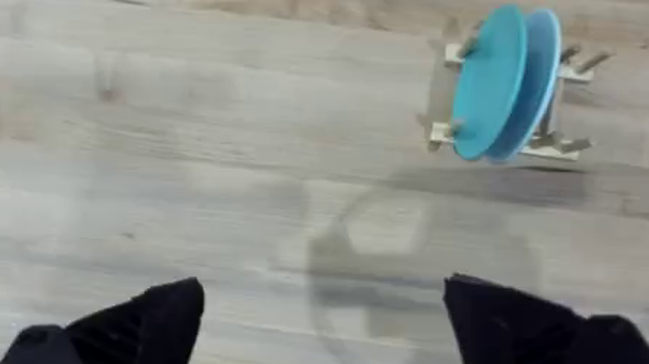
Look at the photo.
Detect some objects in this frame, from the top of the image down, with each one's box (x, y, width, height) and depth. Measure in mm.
blue plate: [452, 6, 76, 154]; 401 mm
blue plate: [486, 9, 75, 153]; 373 mm

